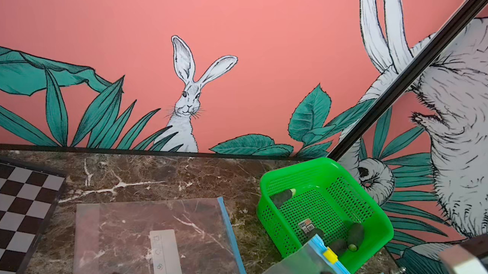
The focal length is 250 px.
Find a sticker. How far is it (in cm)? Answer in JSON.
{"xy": [307, 226], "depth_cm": 70.2}
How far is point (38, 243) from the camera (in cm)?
43.0
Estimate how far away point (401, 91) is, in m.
0.84
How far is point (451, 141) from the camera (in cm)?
72.7
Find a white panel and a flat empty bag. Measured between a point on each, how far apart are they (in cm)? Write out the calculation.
White panel: pixel (167, 270), depth ≈ 48.5 cm
Flat empty bag: pixel (121, 235), depth ≈ 49.3 cm
Offset in the image plane ≈ 10.8 cm
Depth offset = 49.3 − 48.5 = 0.8 cm
Distance = √(offset in the image plane² + depth offset²) = √(10.8² + 0.8²) = 10.8 cm
